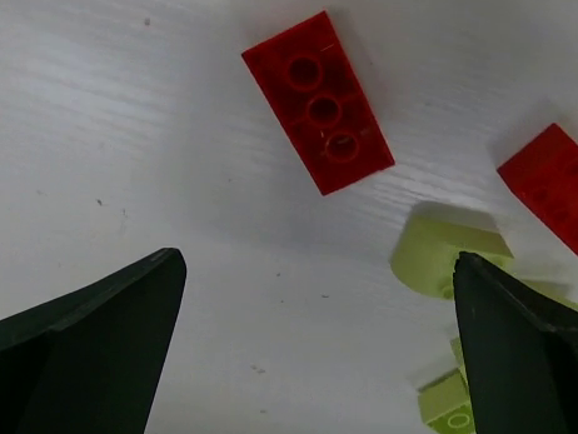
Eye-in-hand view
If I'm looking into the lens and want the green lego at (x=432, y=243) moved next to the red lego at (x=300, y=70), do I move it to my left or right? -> Right
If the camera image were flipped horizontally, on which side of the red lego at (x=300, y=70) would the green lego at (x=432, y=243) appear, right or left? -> Left
